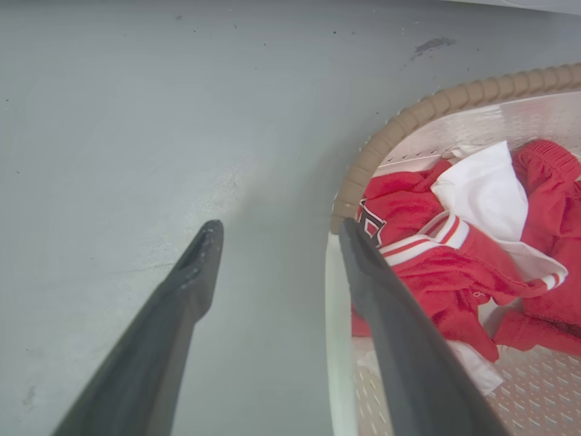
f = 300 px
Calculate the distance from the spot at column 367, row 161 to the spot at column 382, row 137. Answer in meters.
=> approximately 0.013 m
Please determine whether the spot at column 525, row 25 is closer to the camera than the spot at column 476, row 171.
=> no
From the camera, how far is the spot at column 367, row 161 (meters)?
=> approximately 0.139 m
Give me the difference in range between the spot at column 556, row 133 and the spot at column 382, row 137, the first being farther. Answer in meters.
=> approximately 0.084 m
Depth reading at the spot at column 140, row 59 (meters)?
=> approximately 0.277 m
